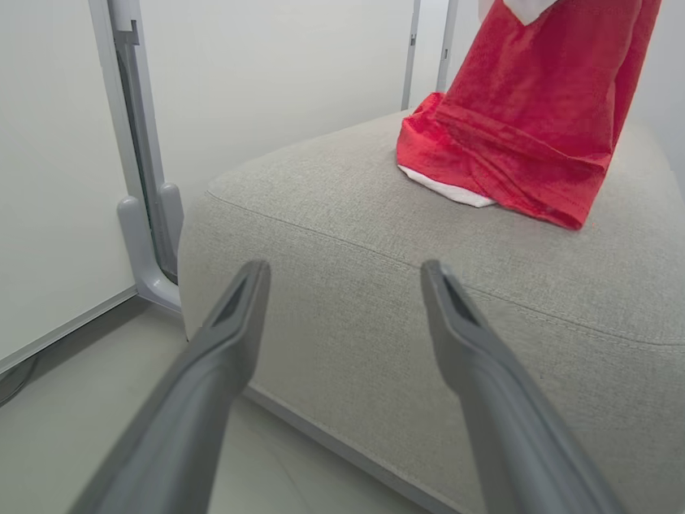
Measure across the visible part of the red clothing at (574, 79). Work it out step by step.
Actual span ≈ 14.4 cm
Edges: (473, 43), (630, 100)
Span in the image = sqrt((630 - 473)^2 + (100 - 43)^2) = 167 px
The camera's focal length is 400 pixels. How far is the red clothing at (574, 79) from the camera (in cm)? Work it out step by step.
Depth = focal length * actual span / span in the image = 400 * 14.4 / 167 = 34.5 cm
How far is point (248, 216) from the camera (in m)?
0.41
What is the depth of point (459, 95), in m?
0.39
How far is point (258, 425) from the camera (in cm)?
55.9
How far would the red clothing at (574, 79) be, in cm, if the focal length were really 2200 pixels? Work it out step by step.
Depth = focal length * actual span / span in the image = 2200 * 14.4 / 167 = 189.7 cm
